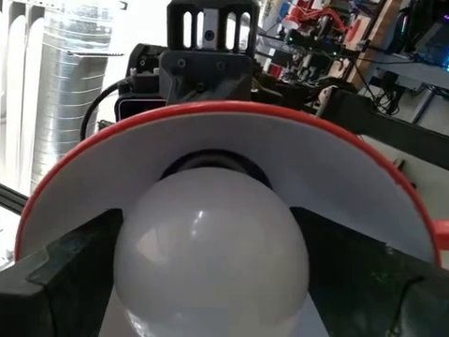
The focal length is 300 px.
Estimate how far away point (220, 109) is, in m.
0.09
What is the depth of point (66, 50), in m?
2.23
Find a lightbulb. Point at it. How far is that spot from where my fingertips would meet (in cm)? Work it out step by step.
Where the fingertips would meet: pixel (212, 219), depth ≈ 10.9 cm
Lightbulb: pixel (211, 256), depth ≈ 7.0 cm
Ahead = object depth - fingertip depth = 7.0 - 10.9 = -3.9 cm
Right of the fingertips ≈ -0.4 cm
Down from the fingertips ≈ 0.2 cm
Straight-line distance = √(ahead² + right² + down²) = √((-3.9)² + (-0.4)² + 0.2²) = 3.9 cm
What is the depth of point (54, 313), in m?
0.06
